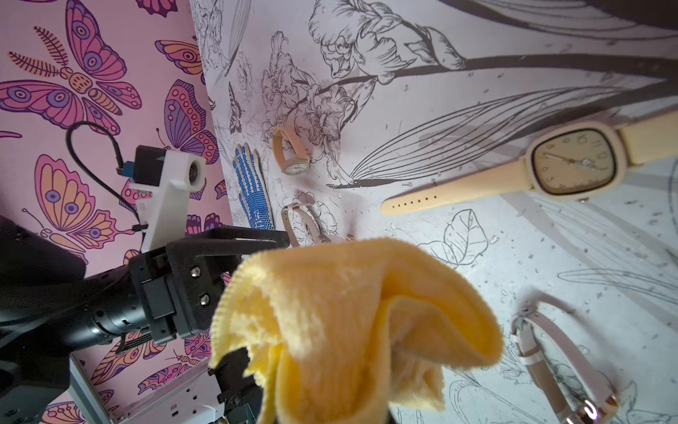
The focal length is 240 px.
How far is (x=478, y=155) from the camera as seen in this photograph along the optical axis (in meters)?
0.151

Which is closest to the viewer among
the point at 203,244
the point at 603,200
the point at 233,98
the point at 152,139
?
the point at 603,200

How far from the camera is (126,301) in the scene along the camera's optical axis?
0.191 metres

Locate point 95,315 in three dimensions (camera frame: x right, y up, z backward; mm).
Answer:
(-189, -80, -190)

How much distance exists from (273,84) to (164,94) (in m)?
0.382

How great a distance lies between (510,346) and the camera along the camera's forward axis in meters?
0.168

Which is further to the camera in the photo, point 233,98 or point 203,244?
point 233,98

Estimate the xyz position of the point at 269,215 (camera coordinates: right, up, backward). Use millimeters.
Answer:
(-110, -12, -416)

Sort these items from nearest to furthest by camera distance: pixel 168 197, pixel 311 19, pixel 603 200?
pixel 603 200
pixel 168 197
pixel 311 19

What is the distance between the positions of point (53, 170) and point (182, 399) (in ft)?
1.521

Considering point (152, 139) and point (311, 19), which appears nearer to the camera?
point (311, 19)

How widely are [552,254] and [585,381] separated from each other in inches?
2.42

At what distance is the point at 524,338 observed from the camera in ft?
0.497

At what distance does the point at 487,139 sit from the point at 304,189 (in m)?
0.217

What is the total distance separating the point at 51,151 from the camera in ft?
1.456

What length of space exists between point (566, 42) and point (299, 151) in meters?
0.216

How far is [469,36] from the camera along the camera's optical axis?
13.9 cm

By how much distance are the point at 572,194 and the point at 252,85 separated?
1.221 ft

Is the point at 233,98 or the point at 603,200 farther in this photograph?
the point at 233,98

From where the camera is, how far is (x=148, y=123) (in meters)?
0.526

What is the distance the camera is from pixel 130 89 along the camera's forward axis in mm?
494

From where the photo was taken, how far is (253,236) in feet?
0.830

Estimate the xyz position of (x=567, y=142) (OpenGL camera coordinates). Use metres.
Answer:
(0.114, 0.030, -0.116)
